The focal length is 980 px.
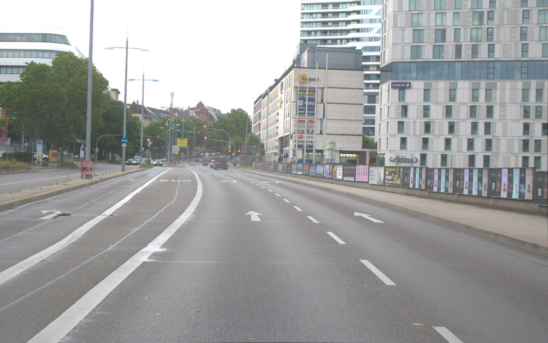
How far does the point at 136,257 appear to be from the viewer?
15.8 meters

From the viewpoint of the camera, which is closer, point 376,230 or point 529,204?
point 376,230

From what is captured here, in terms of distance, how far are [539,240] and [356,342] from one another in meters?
11.0

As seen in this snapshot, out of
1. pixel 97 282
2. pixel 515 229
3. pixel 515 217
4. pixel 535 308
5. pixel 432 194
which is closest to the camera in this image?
pixel 535 308

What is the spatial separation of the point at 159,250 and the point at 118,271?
3.49 m

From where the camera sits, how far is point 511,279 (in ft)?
44.6

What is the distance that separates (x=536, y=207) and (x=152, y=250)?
13.5 meters

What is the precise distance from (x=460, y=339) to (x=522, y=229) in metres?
13.8

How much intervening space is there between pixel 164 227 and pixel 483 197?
42.1 feet

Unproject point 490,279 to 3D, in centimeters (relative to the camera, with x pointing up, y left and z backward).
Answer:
(-153, -303, -1358)

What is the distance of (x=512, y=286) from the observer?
42.1 ft

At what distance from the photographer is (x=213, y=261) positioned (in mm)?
15483

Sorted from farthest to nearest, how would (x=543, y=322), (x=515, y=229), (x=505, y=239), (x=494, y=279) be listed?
(x=515, y=229), (x=505, y=239), (x=494, y=279), (x=543, y=322)

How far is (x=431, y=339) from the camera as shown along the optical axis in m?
8.80

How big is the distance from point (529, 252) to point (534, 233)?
3195 mm

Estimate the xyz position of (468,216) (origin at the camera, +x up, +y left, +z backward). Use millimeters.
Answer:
(-1343, -5531, -27512)

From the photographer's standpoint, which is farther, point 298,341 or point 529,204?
point 529,204

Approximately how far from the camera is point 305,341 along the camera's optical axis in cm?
860

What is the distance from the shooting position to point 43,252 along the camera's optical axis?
16.5m

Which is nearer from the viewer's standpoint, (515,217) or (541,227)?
(541,227)

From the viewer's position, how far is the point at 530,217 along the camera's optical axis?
2721 centimetres

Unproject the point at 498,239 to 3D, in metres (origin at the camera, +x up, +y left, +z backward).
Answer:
(-1.45, -4.62, -19.99)

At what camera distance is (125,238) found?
64.9ft
